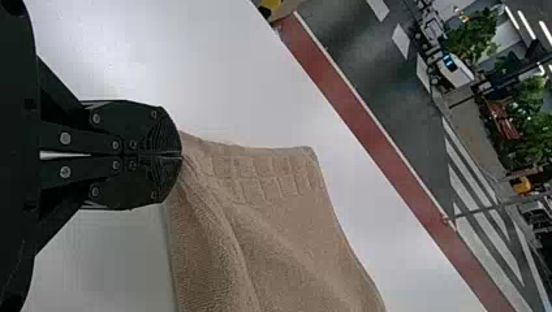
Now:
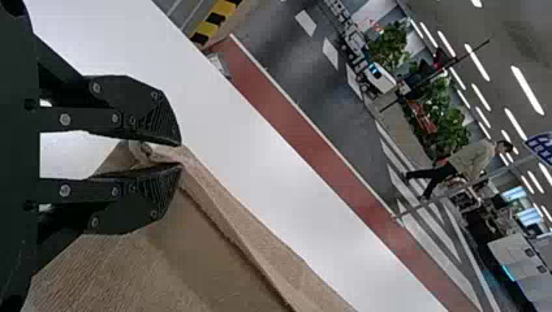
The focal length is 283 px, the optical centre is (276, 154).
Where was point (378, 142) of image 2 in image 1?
[441, 140]
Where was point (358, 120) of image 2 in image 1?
[422, 115]
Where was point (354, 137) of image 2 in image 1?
[414, 130]
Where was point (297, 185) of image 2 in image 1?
[315, 119]
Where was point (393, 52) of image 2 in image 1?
[476, 43]
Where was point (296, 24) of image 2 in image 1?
[366, 6]
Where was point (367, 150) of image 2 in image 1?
[427, 146]
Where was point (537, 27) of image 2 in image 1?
out of view
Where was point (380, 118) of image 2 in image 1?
[448, 115]
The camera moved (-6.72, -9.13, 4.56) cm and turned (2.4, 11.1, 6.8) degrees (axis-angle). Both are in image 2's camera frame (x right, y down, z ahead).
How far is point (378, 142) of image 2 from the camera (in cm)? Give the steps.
Same point in image 1: (441, 140)
Lens distortion: small
Corrected for the turn = (441, 140) rotated by (-2.4, -11.1, -6.8) degrees = (372, 138)
Parallax in x = 372 - 378 = -6 px, too small to triangulate
Depth ≈ 525.7 cm
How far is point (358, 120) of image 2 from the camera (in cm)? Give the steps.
Same point in image 1: (422, 115)
Lens distortion: small
Corrected for the turn = (422, 115) rotated by (-2.4, -11.1, -6.8) degrees = (353, 117)
Parallax in x = 353 - 358 = -5 px, too small to triangulate
Depth ≈ 509.8 cm
